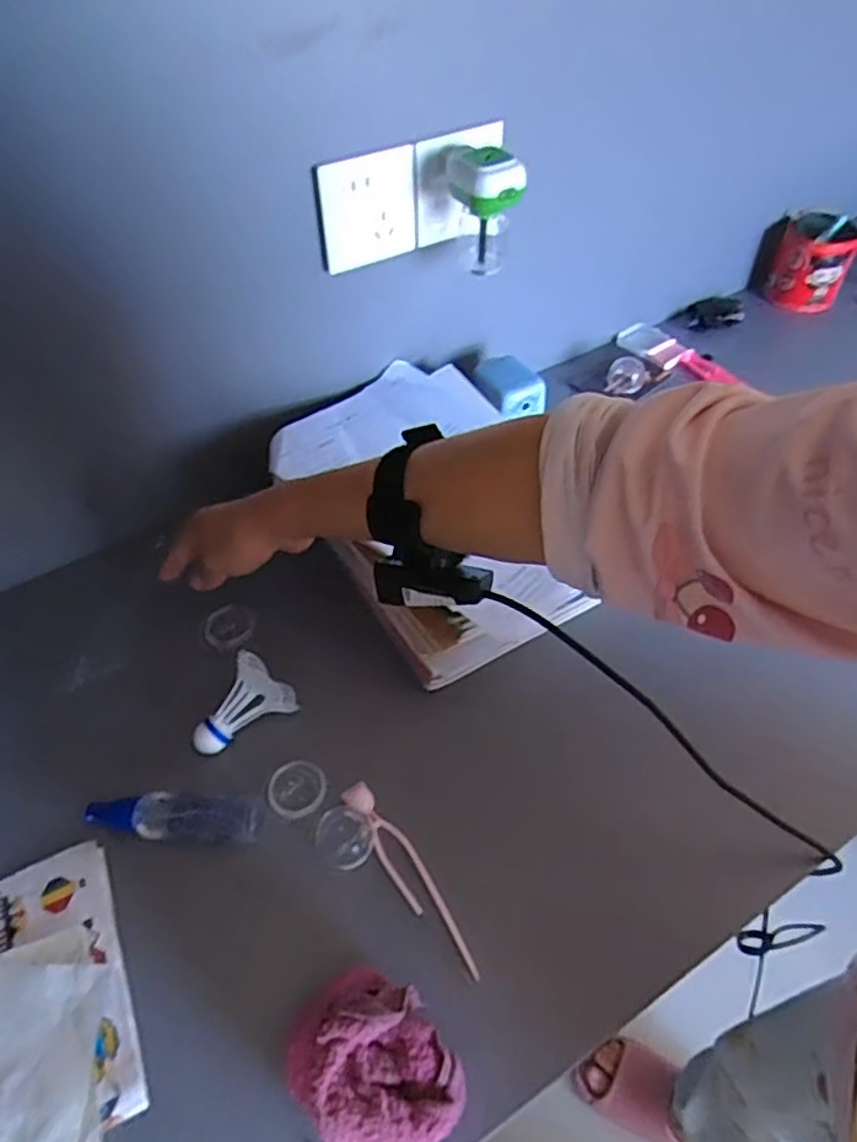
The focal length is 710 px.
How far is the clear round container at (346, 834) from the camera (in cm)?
48.6
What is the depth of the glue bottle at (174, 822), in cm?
50.4
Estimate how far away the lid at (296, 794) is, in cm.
50.0
